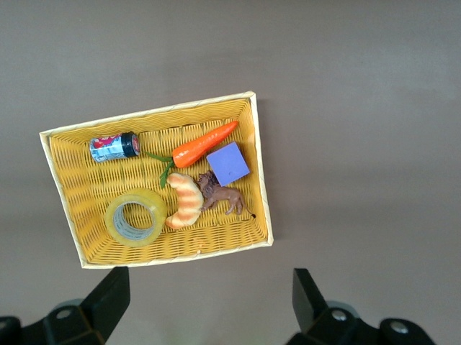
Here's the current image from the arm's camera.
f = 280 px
Width of the yellow basket @ (88, 183) please. No need to be exact.

0.38 m

Tell me the width of the tape @ (132, 236) in the real world. No need to be exact.

0.11 m

How far are the yellow basket @ (88, 183) and the tape @ (132, 236) from each other? No need to be exact.

0.14 m

